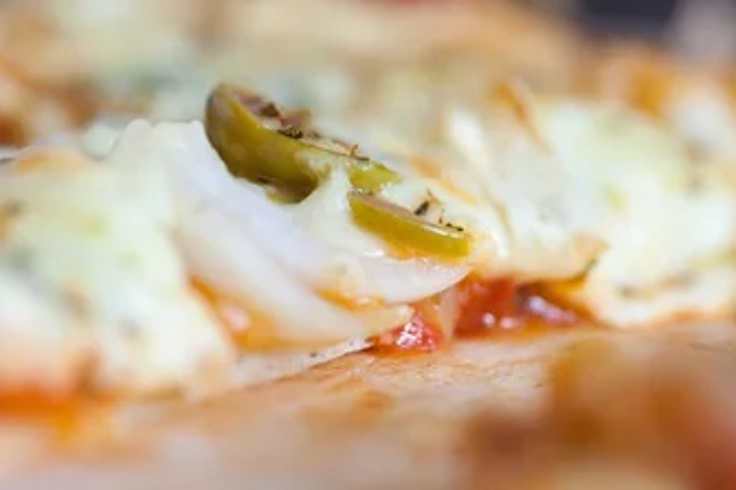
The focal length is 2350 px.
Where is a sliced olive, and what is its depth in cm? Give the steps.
Location: (282, 146)
Endpoints: (205, 115), (392, 183)
Span in pixels = sqrt((392 - 205)^2 + (183 - 115)^2) = 199 px
Physical span ≈ 1.8 cm
Depth = focal length * physical span / span in pixels = 2350 * 1.8 / 199 = 21.3 cm
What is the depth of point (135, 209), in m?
0.20
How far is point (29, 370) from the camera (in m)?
0.19
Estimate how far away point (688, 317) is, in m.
0.24
